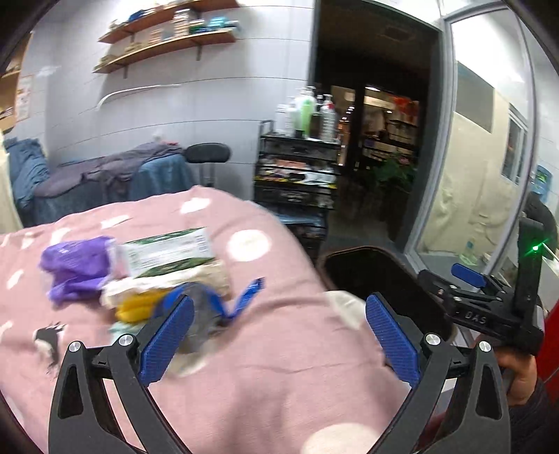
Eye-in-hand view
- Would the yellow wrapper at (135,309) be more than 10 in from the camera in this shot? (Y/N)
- N
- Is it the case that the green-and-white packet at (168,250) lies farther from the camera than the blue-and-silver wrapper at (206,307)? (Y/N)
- Y
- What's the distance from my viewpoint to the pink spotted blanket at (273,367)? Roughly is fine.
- 16 cm
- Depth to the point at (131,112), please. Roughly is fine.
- 118 cm
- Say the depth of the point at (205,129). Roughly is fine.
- 127 cm
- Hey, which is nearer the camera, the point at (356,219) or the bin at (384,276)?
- the bin at (384,276)
